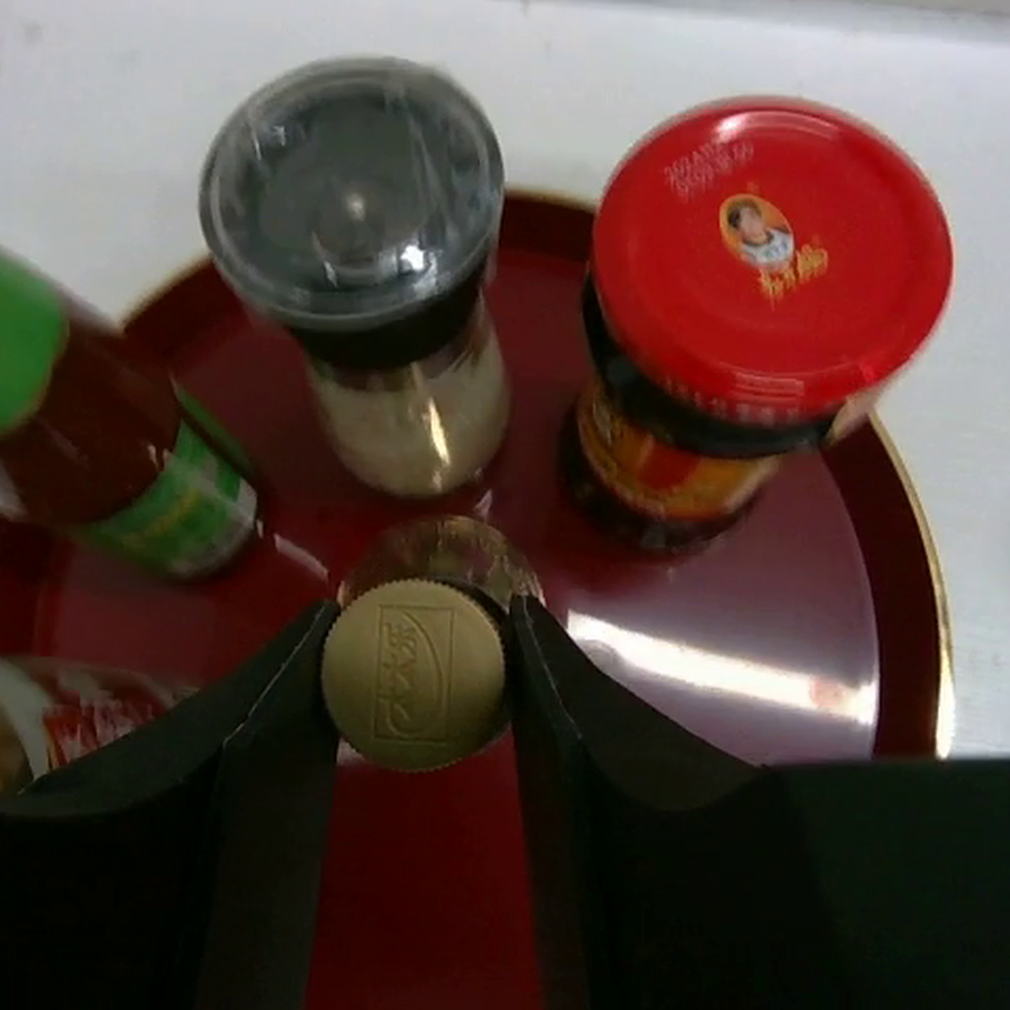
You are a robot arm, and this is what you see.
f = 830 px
### Before I do anything, I need to know how wide the red-capped jar is. Reply in plain English.
Probably around 2.5 inches.

